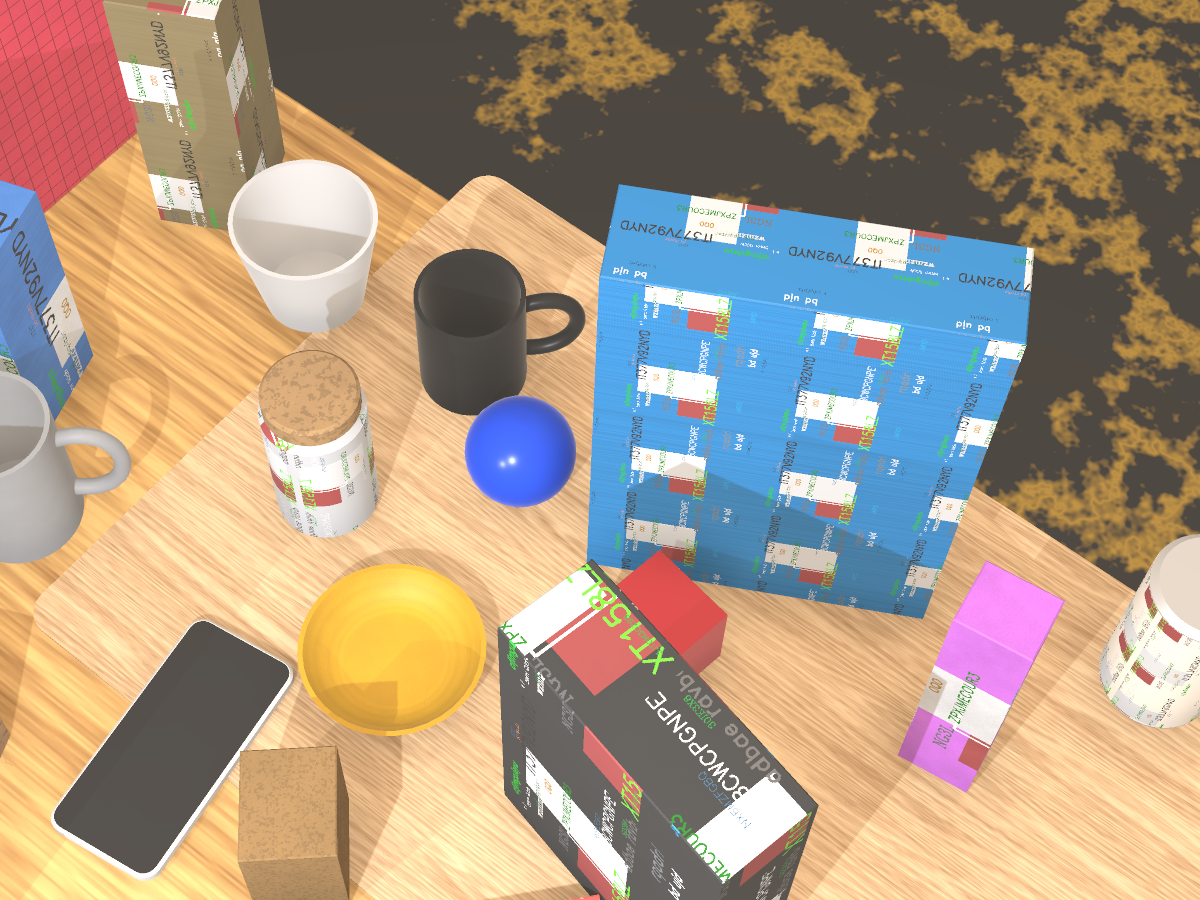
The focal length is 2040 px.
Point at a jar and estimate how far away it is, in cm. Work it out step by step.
Pixel: (318, 443)
Edges: (266, 451), (371, 436)
Apparent span = √((371 − 266)² + (451 − 436)²) = 106 px
Physical span ≈ 5.9 cm
Distance from the camera = focal length × physical span ÷ apparent span = 2040 × 5.9 ÷ 106 = 113.5 cm
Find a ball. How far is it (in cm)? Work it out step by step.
Pixel: (520, 451)
Edges: (465, 451), (575, 451)
Apparent span = 575 − 465 = 110 px
Physical span ≈ 6.5 cm
Distance from the camera = focal length × physical span ÷ apparent span = 2040 × 6.5 ÷ 110 = 120.5 cm
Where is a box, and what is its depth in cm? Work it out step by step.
Pixel: (978, 674)
Edges: (938, 657), (1016, 696)
Apparent span = √((1016 − 938)² + (696 − 657)²) = 87 px
Physical span ≈ 4.3 cm
Distance from the camera = focal length × physical span ÷ apparent span = 2040 × 4.3 ÷ 87 = 100.8 cm
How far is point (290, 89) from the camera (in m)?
2.194
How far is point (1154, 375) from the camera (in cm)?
203.8
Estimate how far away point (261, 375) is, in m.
1.278
